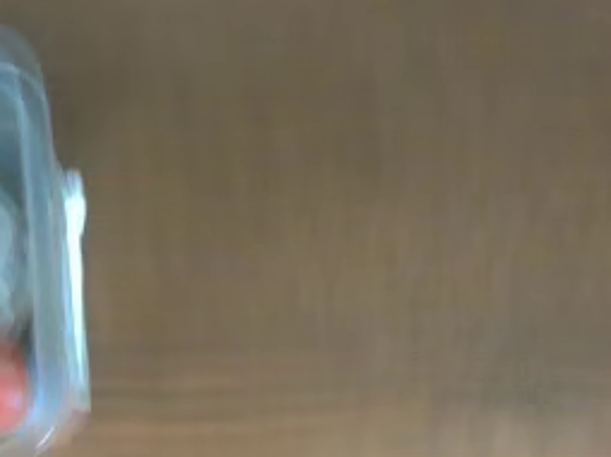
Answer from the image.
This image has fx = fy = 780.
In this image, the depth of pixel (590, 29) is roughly 15.3in.
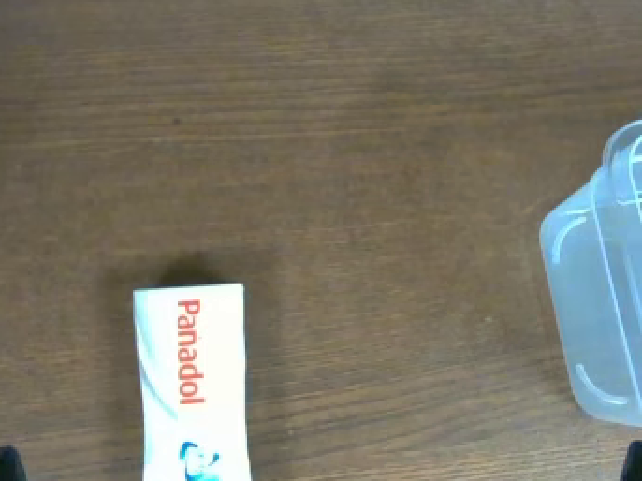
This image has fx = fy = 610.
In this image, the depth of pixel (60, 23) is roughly 13.6in.
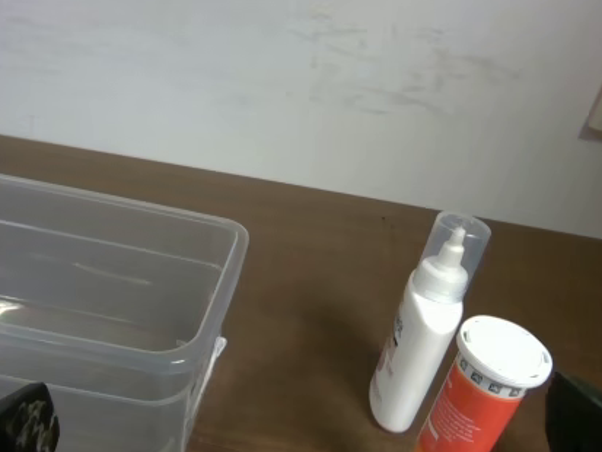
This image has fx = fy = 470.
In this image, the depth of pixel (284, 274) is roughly 17.4in.
